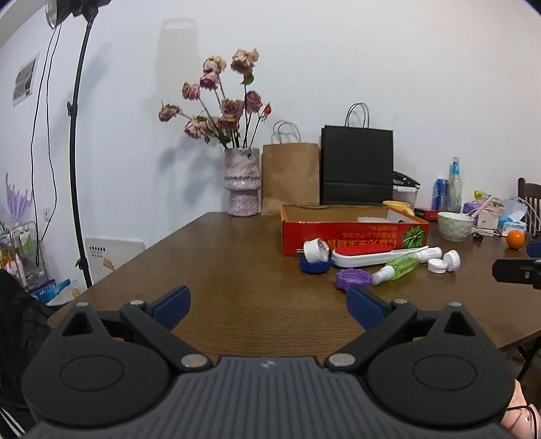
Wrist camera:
### Compute the depth of point (475, 161) in camera coordinates. Report lengths in mm. Reply in plain English.
828mm or so.

### Estimate depth: point (186, 384). Report lengths in mm. Reply in plain English.
49mm.

### 400mm — is point (322, 198) closer than that to the camera?
No.

### What's the distance between point (371, 124) and point (322, 198)? Report lengths in mm. Reply in plain English.
The distance is about 366mm.

### Estimate depth: point (262, 327). Report lengths in mm. Reply in plain English.
276mm or so.

